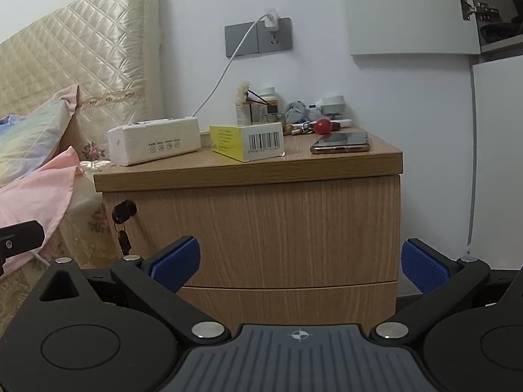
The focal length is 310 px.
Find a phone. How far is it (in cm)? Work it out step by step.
Pixel: (355, 142)
Opposite edges: (313, 144), (369, 141)
Span in the image = sqrt((369 - 313)^2 + (144 - 141)^2) = 56 px
Real span: about 6.8 cm
Distance = focal length * real span / span in the image = 310 * 6.8 / 56 = 37.6 cm
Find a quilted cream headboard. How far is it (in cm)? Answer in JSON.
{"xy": [99, 42], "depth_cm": 64.4}
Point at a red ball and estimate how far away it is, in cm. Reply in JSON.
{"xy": [322, 125], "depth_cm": 57.5}
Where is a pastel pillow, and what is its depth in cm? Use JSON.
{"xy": [32, 146], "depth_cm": 50.8}
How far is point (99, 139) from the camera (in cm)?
67.6
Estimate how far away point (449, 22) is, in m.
0.674
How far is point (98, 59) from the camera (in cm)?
64.8
